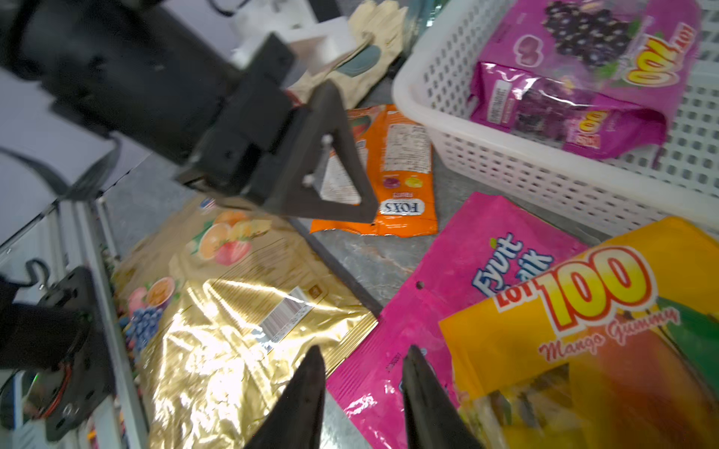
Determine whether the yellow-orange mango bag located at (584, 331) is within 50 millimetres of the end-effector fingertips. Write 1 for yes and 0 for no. 0
